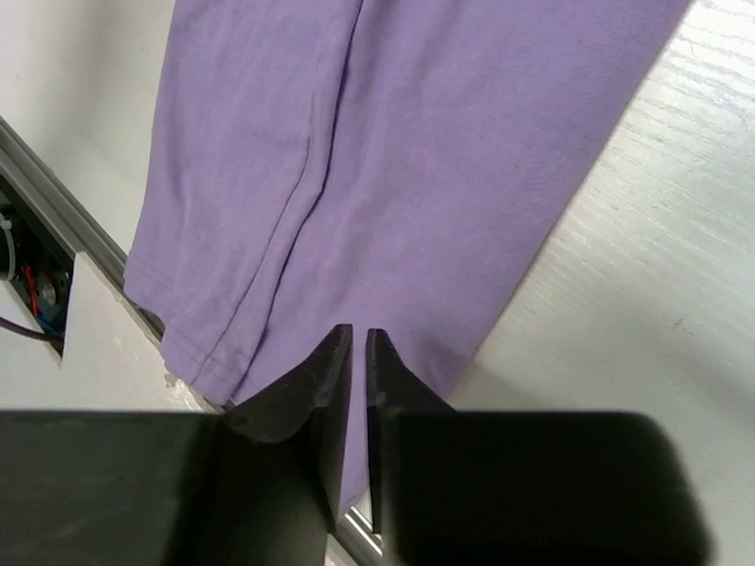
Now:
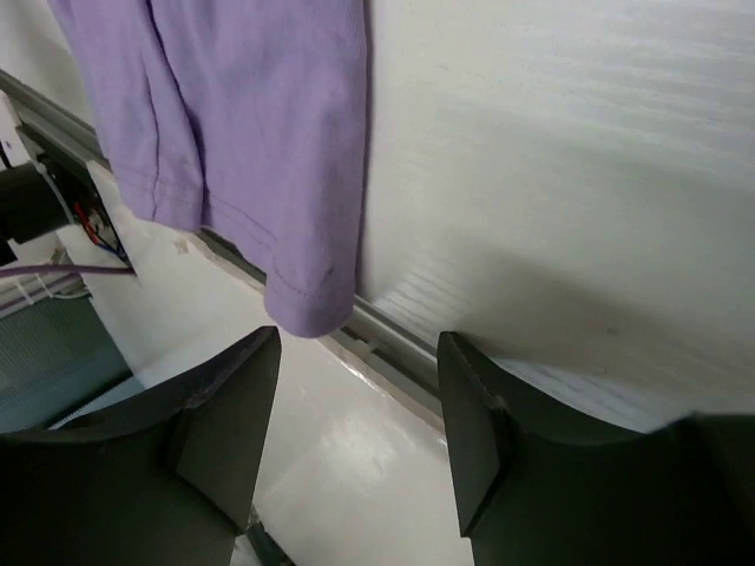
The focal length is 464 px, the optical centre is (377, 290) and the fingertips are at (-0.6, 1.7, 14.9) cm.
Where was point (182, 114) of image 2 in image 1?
[261, 322]
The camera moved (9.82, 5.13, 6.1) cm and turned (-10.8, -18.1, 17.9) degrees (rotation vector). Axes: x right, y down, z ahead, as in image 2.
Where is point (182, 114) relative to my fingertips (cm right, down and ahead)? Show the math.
Same point in image 1: (261, 322)
Lens distortion: small
Without the rotation = (261, 322) rotated by (10.8, 18.1, -17.9) degrees = (409, 246)
Shift in x = 409 − 182 = 227 px
Pixels from centre = 409 − 377 = 32 px
Depth = (focal length × move right − pixels from centre × move ahead) ÷ shift = (464 × 9.82 − 32 × 6.1) ÷ 227 = (4556.48 − 195.2) ÷ 227 = 4361.28 ÷ 227 = 19.2 cm
Right of the camera = (x − centre x) × depth ÷ focal length = (182 − 377) × 19.2 ÷ 464 = -8.1 cm
Down from the camera = (y − centre y) × depth ÷ focal length = (114 − 290) × 19.2 ÷ 464 = -7.3 cm
Offset = (right, down, depth) − fingertips = (-8.1, -7.3, 19.2) − (-0.6, 1.7, 14.9) = (-7.5, -9.0, 4.3) cm
Is that point where the fingertips would close? no
